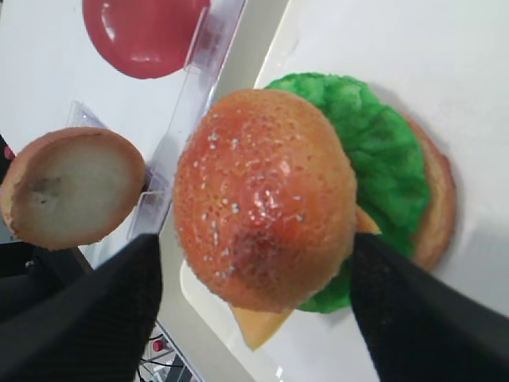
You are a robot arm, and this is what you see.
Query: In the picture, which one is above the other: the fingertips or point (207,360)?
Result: the fingertips
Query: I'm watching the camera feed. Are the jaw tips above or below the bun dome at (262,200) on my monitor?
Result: below
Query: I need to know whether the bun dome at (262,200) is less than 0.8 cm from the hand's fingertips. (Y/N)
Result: N
